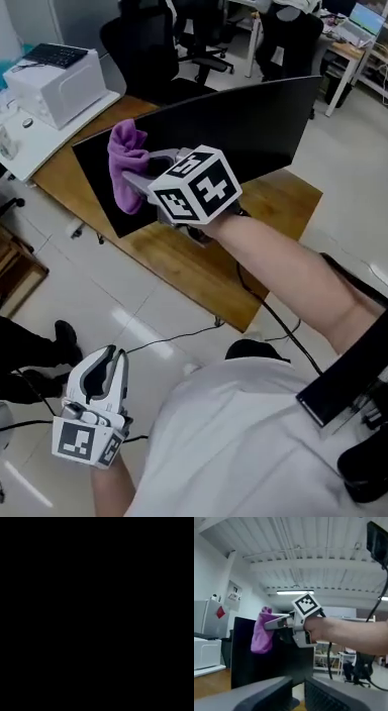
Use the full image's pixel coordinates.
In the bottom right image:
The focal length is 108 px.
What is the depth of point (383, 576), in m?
2.170
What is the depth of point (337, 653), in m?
3.206
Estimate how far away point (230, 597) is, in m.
1.989
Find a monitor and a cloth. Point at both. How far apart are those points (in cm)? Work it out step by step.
Monitor: at (249, 656), depth: about 37.6 cm
Cloth: at (261, 633), depth: about 33.5 cm
Difference in the image plane: about 10.9 cm
Depth difference = 37.6 - 33.5 = 4.1 cm
Distance = sqrt(difference in the image plane^2 + depth difference^2) = sqrt(10.9^2 + 4.1^2) = 11.6 cm
